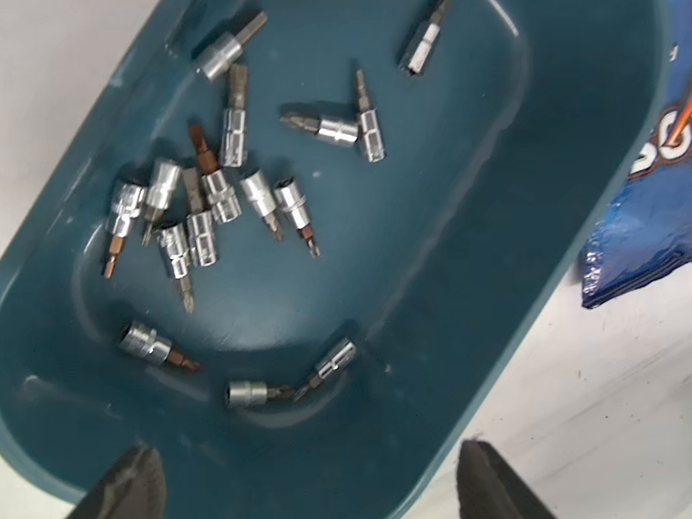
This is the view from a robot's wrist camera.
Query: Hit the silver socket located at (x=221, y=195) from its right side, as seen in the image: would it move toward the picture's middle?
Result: no
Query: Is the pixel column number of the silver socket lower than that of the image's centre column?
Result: yes
